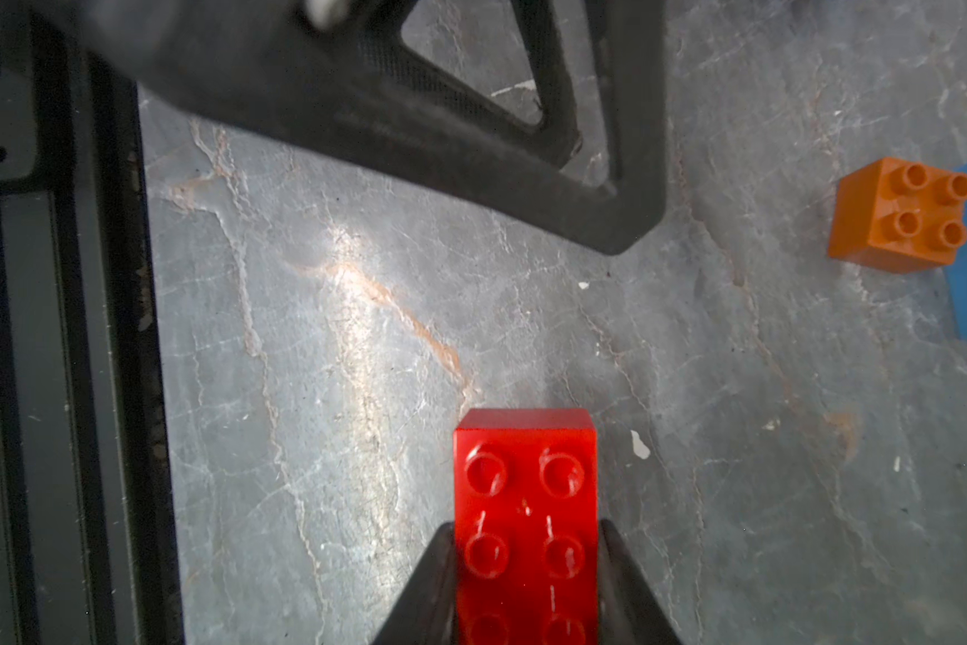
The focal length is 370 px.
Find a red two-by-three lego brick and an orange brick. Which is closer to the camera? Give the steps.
Red two-by-three lego brick: at (524, 454), depth ≈ 8.2 cm
Orange brick: at (899, 229), depth ≈ 13.0 cm
Depths: 8.2 < 13.0
Answer: red two-by-three lego brick
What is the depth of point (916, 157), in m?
0.155
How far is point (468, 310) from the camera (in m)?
0.152
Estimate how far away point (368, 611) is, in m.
0.147
